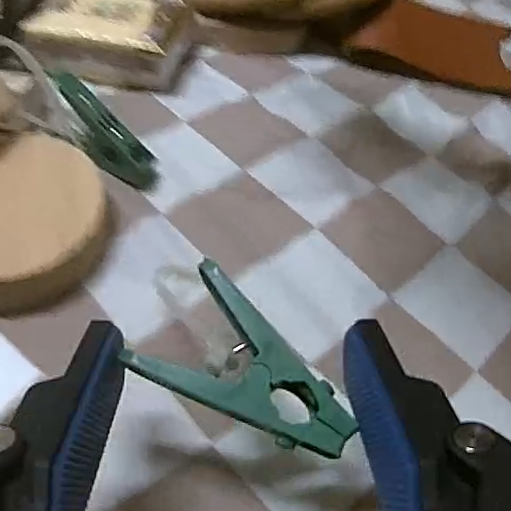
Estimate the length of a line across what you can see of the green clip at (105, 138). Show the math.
Real size ~ 5.4 cm
Edges: (55, 85), (150, 186)
Apparent size = sqrt((150 - 55)**2 + (186 - 85)**2) = 139 px
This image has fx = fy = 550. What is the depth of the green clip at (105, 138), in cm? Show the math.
Distance = focal length * real size / apparent size = 550 * 5.4 / 139 = 21.4 cm
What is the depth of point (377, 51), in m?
0.276
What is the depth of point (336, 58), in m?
0.286
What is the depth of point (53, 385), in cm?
9.2
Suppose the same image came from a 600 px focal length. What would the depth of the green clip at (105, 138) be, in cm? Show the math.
Distance = focal length * real size / apparent size = 600 * 5.4 / 139 = 23.3 cm
